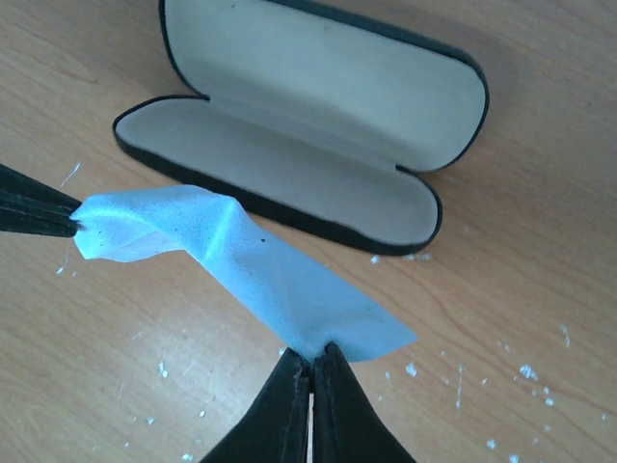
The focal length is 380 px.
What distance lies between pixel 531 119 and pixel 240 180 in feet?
0.49

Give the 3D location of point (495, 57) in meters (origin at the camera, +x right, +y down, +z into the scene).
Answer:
(0.096, -0.089, 0.192)

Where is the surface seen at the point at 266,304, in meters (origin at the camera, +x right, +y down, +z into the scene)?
(-0.011, 0.021, 0.104)

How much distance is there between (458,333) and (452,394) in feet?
0.10

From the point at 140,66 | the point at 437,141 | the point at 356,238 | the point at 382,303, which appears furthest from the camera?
the point at 140,66

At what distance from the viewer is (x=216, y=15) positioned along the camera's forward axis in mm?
182

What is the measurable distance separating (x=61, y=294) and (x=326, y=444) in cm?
23.4

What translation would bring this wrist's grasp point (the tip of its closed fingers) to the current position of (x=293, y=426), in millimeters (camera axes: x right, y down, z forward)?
(-4, -1, -36)

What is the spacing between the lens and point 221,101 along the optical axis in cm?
20.7

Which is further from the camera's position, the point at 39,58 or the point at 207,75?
the point at 39,58

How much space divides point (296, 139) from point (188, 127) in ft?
0.18

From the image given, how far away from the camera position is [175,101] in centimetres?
20.6

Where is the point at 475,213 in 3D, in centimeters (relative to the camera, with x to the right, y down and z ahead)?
(8.5, -0.8, 19.1)

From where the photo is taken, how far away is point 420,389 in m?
0.19

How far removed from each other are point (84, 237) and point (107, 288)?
114 millimetres

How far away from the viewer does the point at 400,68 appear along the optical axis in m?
0.16

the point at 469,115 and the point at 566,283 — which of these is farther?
the point at 566,283

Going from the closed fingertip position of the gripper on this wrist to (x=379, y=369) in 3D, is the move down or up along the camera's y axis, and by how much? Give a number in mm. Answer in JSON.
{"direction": "down", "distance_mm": 41}

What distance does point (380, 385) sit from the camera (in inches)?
7.75

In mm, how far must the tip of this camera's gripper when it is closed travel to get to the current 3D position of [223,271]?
37

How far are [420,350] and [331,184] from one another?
9.8cm

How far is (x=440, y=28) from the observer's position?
197 mm

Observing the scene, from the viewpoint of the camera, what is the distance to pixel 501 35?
0.19 meters

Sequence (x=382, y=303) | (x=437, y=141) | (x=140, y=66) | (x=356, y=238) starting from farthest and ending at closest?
1. (x=140, y=66)
2. (x=382, y=303)
3. (x=437, y=141)
4. (x=356, y=238)

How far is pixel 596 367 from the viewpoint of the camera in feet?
0.59

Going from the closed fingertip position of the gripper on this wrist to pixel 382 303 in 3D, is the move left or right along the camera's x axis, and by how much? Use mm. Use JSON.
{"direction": "right", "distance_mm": 37}
